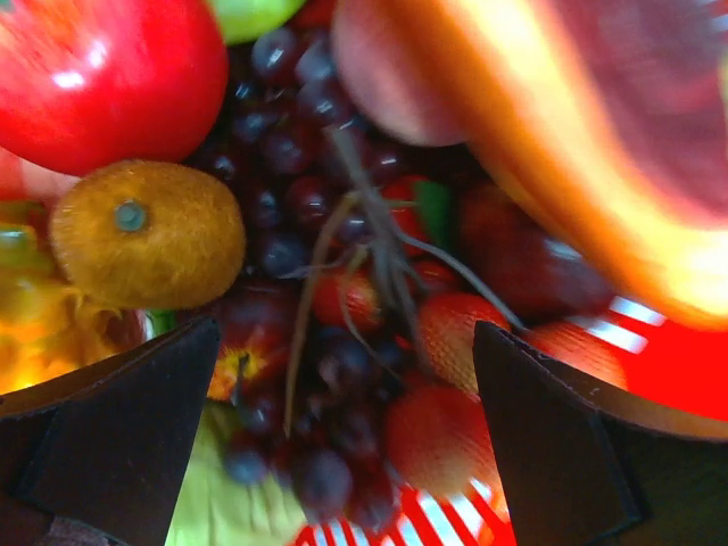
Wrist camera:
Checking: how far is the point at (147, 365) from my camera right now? 10.1 cm
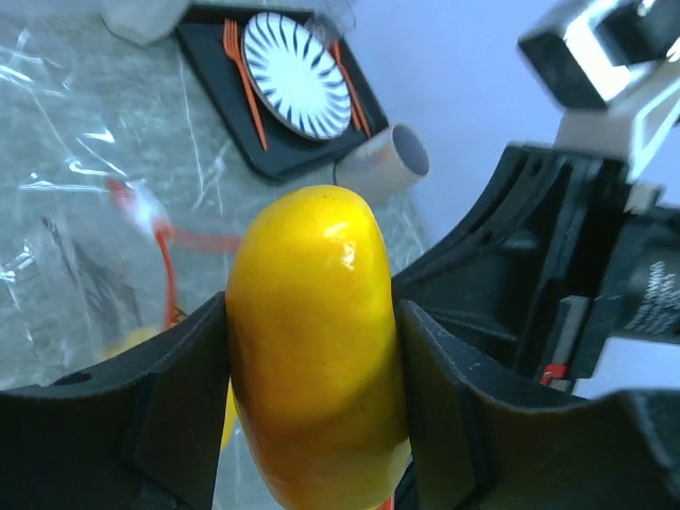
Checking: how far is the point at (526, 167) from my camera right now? 16.3 cm
